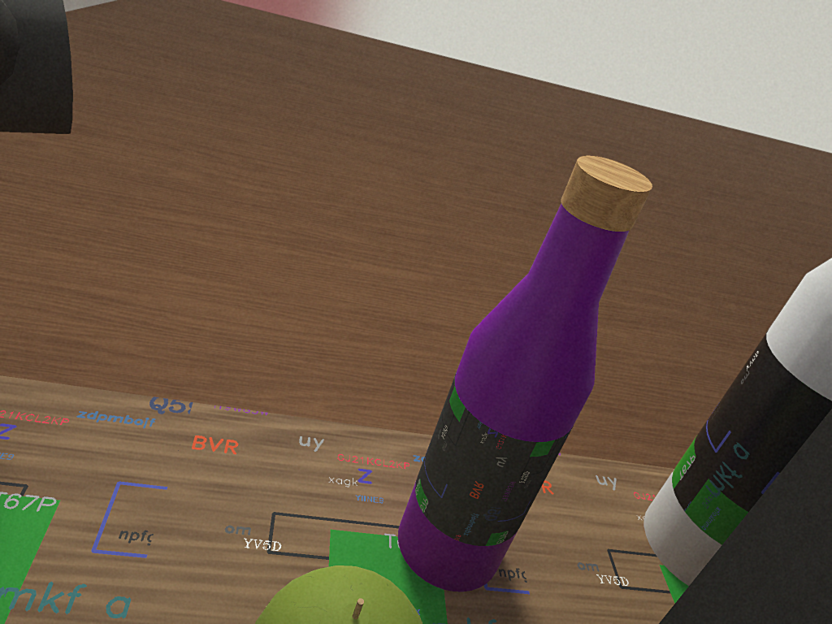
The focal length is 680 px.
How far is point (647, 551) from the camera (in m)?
0.420
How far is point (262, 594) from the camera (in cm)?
33.4
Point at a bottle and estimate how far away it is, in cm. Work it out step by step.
Position in the image: (519, 387)
Edge pixels: (465, 351), (587, 397)
Span in pixels = sqrt((587 - 465)**2 + (397 - 351)**2) = 130 px
Physical span ~ 5.7 cm
Depth = focal length * physical span / span in pixels = 680 * 5.7 / 130 = 29.8 cm
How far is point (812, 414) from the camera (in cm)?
33.1
